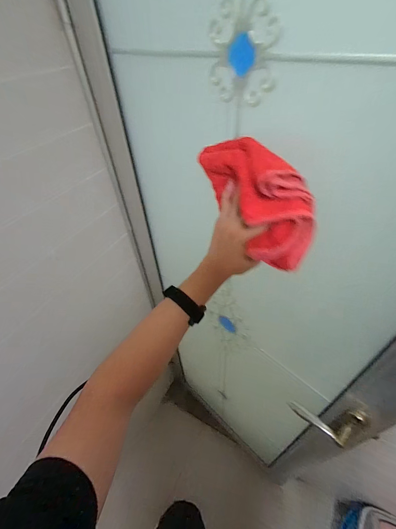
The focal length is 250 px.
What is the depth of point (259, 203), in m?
0.30
